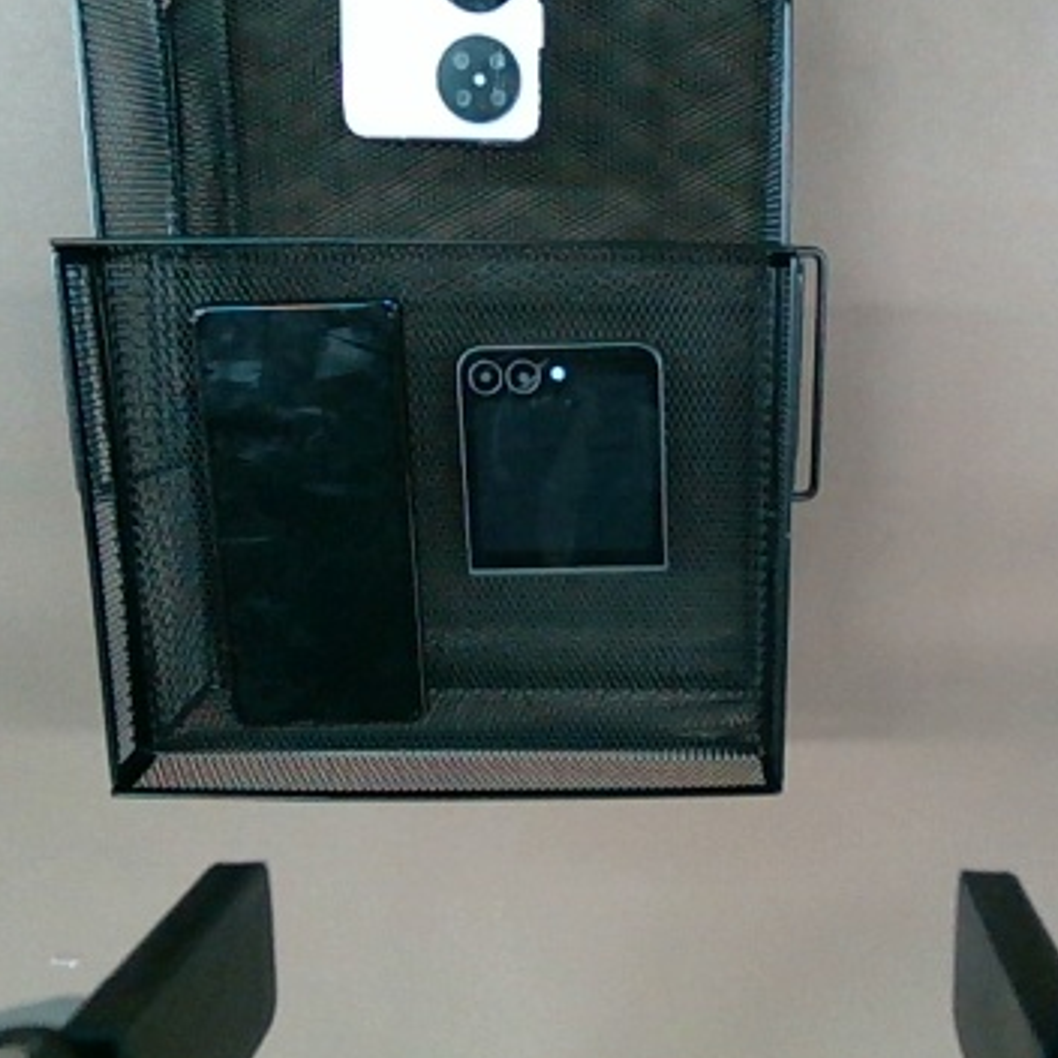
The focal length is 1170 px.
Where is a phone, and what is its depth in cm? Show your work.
Location: (305, 383)
Edges: (297, 305), (322, 722)
Span in the image = √((322 - 297)² + (722 - 305)²) = 418 px
Physical span ≈ 15.3 cm
Distance = focal length · physical span / span in the image = 1170 · 15.3 / 418 = 42.8 cm
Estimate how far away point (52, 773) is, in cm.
58.0
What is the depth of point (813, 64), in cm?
52.0
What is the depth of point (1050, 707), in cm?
58.7
